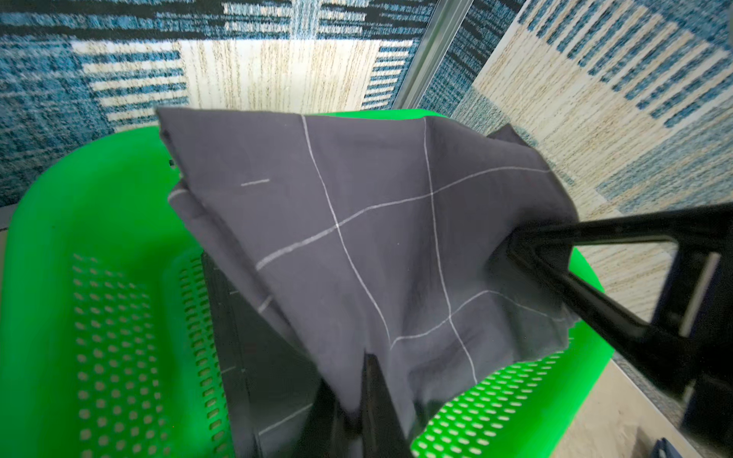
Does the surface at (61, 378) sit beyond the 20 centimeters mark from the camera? no
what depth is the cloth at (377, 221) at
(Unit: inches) 5.1 inches, roughly.
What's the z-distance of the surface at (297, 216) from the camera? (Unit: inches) The surface at (297, 216) sits about 3.8 inches away.
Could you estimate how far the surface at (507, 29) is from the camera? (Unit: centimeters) 33.4 centimeters from the camera.
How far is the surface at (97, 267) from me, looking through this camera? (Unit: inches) Somewhere near 5.5 inches.
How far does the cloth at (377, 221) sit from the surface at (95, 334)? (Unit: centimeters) About 14.7 centimeters, straight-line.
